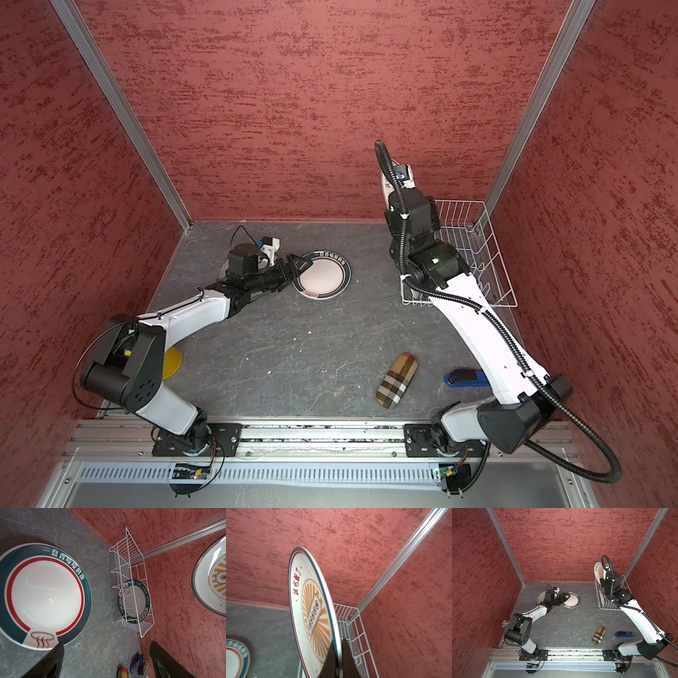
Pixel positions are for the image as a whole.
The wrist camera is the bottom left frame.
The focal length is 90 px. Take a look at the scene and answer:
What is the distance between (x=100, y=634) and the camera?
1.118ft

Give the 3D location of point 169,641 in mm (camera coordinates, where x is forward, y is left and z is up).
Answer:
(655, -369, -298)

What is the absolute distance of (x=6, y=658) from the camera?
0.14 m

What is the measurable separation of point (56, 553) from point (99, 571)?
0.667 feet

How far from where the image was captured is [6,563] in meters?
0.14

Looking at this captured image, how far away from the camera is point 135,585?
1.375 ft

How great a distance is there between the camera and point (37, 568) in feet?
0.62

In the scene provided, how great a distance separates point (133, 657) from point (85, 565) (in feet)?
1.72

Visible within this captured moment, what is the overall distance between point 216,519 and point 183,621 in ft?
1.77

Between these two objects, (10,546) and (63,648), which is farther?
(10,546)

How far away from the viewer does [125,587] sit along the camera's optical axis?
465mm

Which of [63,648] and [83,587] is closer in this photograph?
[63,648]

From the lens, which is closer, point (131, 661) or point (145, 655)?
point (131, 661)

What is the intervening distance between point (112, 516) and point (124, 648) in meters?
0.56

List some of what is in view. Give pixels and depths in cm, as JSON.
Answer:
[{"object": "teal-rimmed plate", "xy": [49, 600], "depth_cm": 20.2}]

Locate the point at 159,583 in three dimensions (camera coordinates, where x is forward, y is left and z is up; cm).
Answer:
(70.2, -33.1, 6.3)

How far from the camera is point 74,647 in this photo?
9.62 inches

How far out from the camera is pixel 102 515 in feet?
1.24
